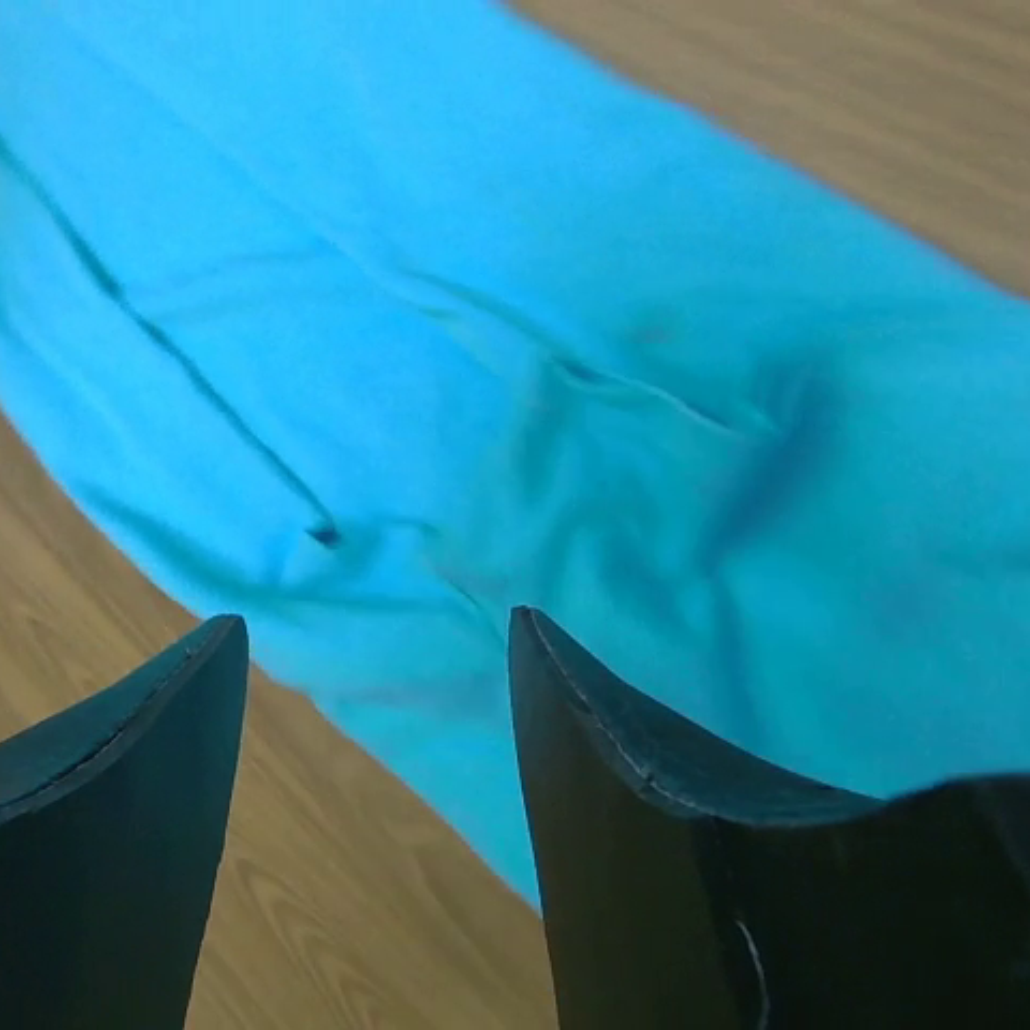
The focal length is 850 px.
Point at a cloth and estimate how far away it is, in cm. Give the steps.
Pixel: (404, 327)
Edge pixels: (341, 726), (665, 101)
Span in pixels = √((665 − 341)² + (726 − 101)²) = 704 px
Actual span ≈ 22.3 cm
Distance from the camera = focal length × actual span / span in pixels = 850 × 22.3 / 704 = 26.9 cm
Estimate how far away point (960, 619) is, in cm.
20.9
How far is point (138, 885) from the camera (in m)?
0.086
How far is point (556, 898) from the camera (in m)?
0.101
